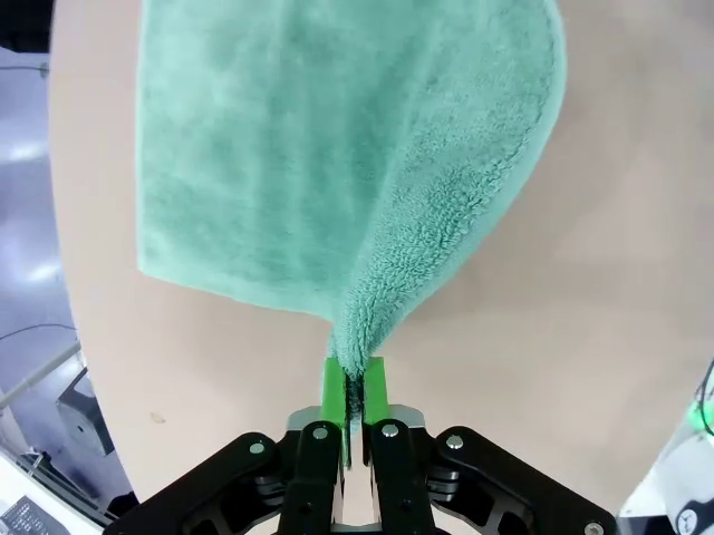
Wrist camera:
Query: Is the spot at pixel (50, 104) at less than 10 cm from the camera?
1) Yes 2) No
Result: 2
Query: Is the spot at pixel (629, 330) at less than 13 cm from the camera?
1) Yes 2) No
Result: 2
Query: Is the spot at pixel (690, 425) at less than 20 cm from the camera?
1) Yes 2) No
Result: 2
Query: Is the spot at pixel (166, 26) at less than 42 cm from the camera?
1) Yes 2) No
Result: 1
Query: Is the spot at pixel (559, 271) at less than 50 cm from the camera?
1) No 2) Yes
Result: 2
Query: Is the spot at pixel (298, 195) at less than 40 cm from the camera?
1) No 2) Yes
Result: 2
